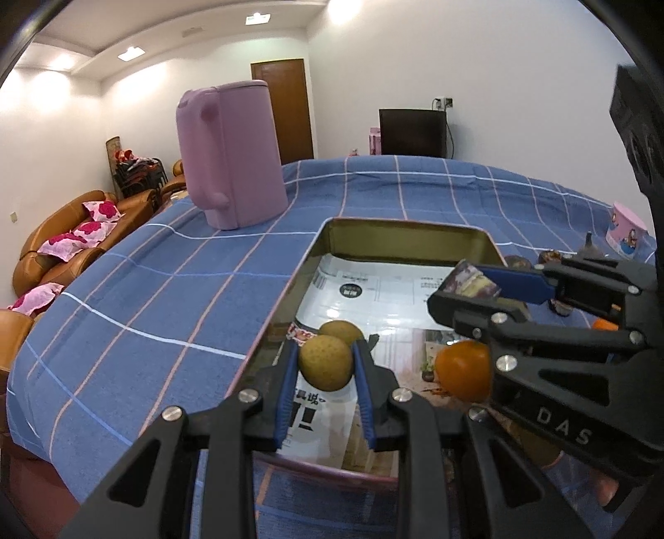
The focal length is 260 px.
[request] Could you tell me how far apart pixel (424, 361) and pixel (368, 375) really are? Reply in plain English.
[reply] I get 78 mm.
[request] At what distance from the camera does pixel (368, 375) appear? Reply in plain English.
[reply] Roughly 91 mm.
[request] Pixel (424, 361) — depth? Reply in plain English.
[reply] 151 mm.
